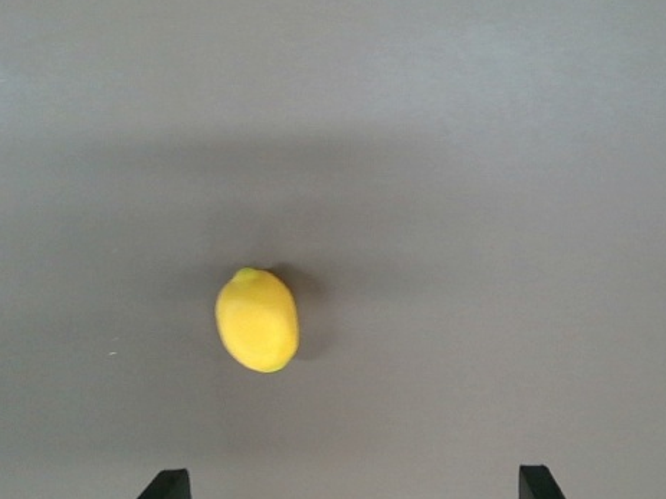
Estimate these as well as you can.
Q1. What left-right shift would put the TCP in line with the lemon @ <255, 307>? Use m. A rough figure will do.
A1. 0.09 metres left.

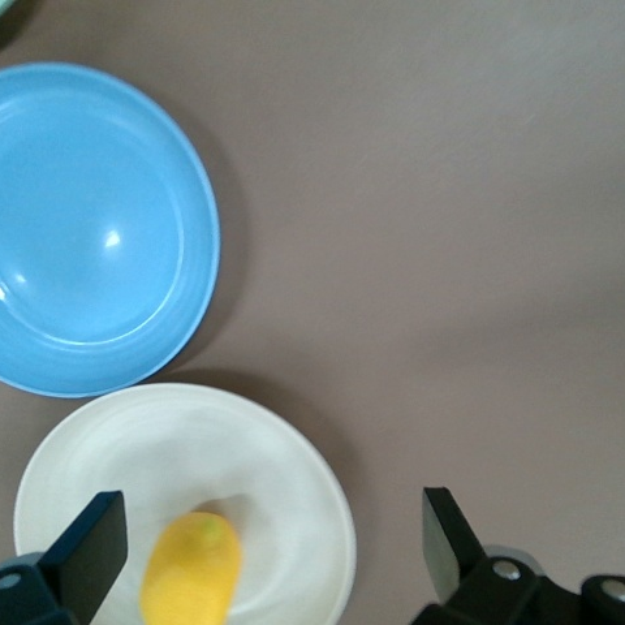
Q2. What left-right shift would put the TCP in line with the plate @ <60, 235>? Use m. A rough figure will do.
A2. 0.14 metres left.

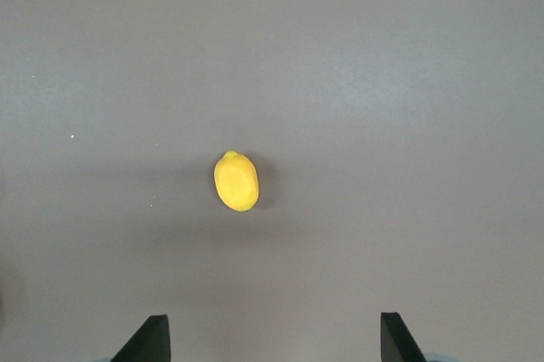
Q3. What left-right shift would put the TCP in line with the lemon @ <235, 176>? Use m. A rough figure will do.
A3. 0.07 metres left.

